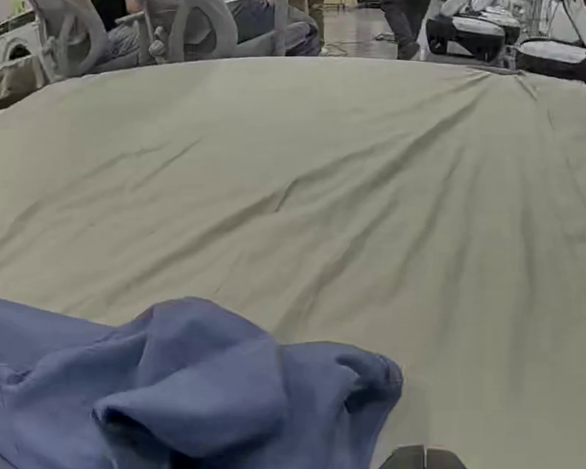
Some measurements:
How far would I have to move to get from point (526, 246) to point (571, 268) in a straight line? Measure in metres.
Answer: About 0.047 m
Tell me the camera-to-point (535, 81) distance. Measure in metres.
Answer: About 0.808 m
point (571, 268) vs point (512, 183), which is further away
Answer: Point (512, 183)
